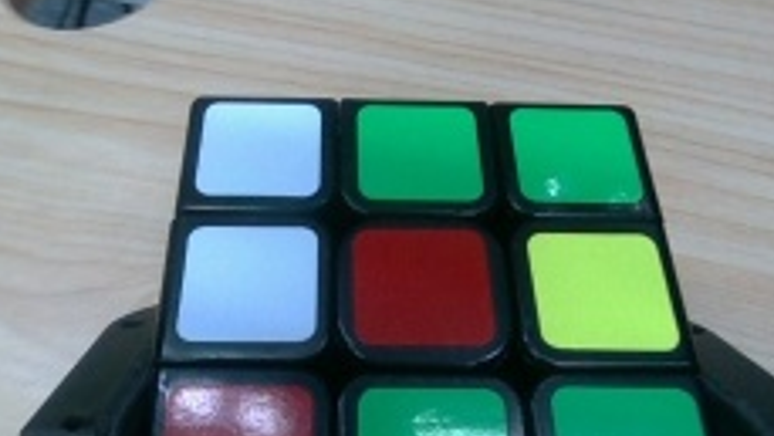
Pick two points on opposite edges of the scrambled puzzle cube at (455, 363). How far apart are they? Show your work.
True size ≈ 5.0 cm
Edges: (160, 363), (694, 363)
Size in pixels = 694 − 160 = 534 px
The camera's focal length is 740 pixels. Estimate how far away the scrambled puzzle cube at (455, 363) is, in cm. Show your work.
Depth = focal length × true size ÷ size in pixels = 740 × 5.0 ÷ 534 = 6.9 cm
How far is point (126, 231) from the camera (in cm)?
17.2
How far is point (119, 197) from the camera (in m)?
0.18
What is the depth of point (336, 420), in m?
0.07
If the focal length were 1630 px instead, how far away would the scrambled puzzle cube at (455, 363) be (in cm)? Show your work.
Depth = focal length × true size ÷ size in pixels = 1630 × 5.0 ÷ 534 = 15.3 cm
